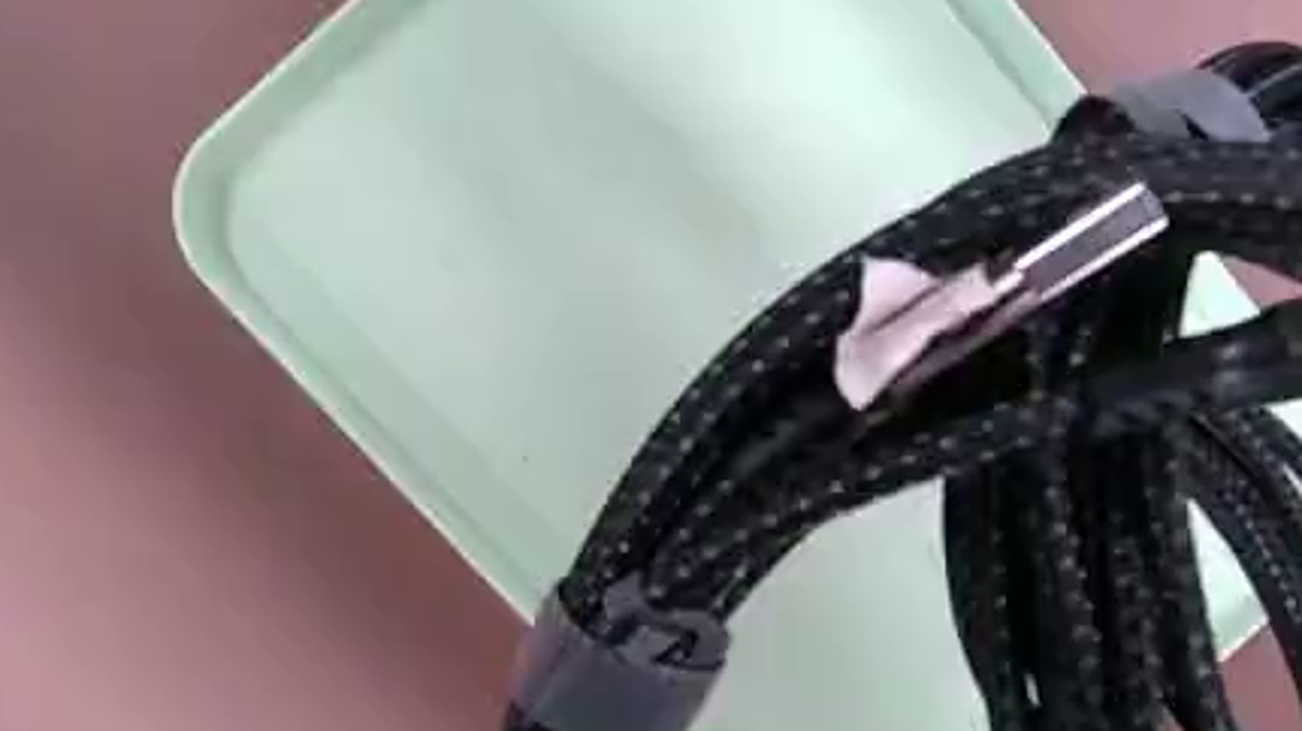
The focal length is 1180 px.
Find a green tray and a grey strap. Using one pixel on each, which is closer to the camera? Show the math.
Green tray: at (696, 40), depth: about 39.7 cm
Grey strap: at (620, 690), depth: about 12.1 cm
Depths: 12.1 < 39.7
Closer to the camera: grey strap
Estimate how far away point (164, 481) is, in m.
0.404
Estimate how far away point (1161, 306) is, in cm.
12.1
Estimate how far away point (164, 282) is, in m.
0.397
